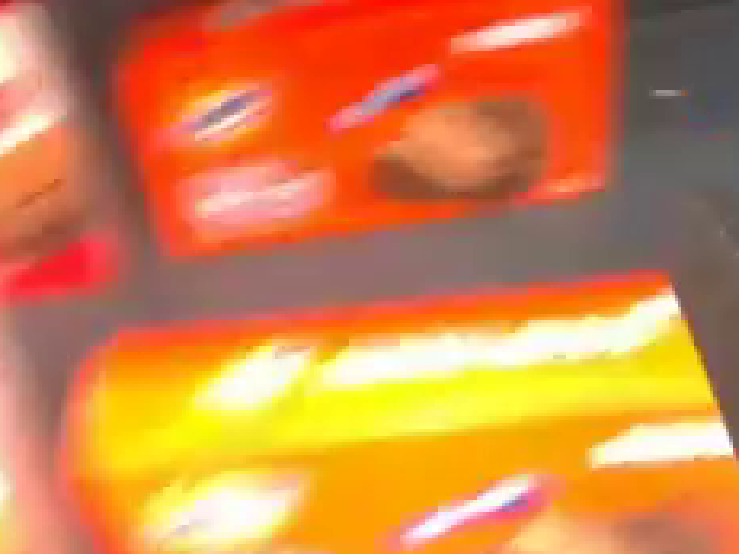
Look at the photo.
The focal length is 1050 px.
[INFO] the spot at 583,49 or the spot at 369,446 in front: The spot at 369,446.
[INFO] the spot at 151,401 camera distance: 258 mm.
[INFO] greater camera distance (the spot at 171,520, the spot at 651,40): The spot at 651,40.
[INFO] the spot at 135,232 depth value: 447 mm.
